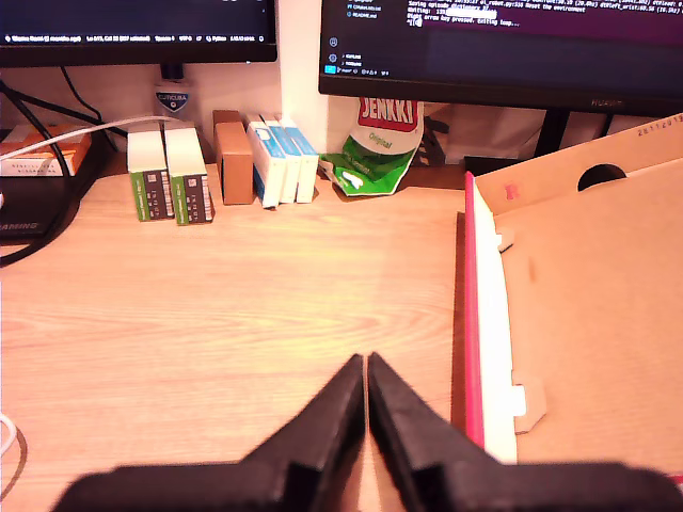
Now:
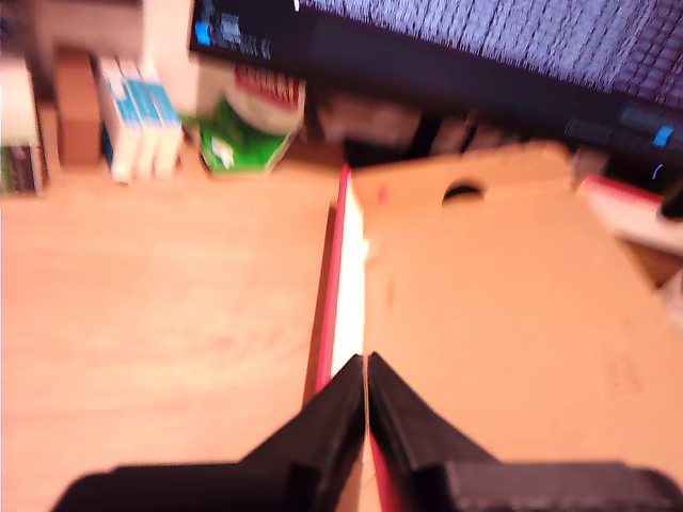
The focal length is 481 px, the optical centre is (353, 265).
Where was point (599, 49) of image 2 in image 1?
out of view
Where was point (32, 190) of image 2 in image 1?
[202, 214]
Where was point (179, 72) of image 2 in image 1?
[312, 122]
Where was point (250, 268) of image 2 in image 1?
[387, 264]
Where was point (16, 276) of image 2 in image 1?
[194, 277]
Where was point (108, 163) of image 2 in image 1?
[259, 197]
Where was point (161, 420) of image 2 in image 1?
[320, 383]
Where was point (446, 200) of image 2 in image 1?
[582, 183]
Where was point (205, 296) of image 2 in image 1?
[348, 286]
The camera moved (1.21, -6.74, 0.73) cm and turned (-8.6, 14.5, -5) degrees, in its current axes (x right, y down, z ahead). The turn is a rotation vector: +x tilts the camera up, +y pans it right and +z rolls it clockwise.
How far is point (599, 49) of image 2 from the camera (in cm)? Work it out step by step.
In image 1: out of view, so can't triangulate
Depth ≈ 44.7 cm
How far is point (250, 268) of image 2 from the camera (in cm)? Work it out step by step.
In image 1: (387, 264)
Lens distortion: small
With the camera's turn undone = (387, 264) rotated by (8.6, -14.5, 5) degrees = (267, 188)
Shift in y = 188 − 268 = -80 px
Pixels from centre = 188 − 265 = -77 px
Depth = (focal length × move down − pixels from centre × move ahead) ÷ shift = (481 × (-6.74) − (-77) × 0.73) ÷ (-80) = (-3241.94 − (-56.21)) ÷ (-80) = -3185.73 ÷ (-80) = 39.8 cm
